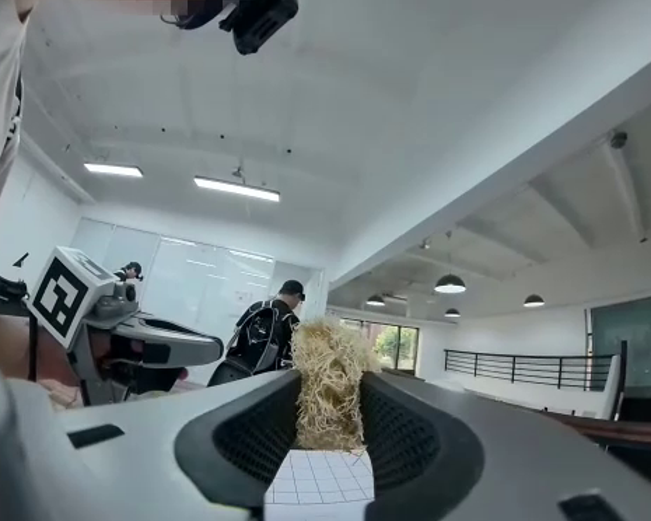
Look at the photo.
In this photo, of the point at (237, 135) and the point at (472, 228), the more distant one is the point at (472, 228).
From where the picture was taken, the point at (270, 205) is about 3.91m away.
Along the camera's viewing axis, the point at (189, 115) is 2.53m out.
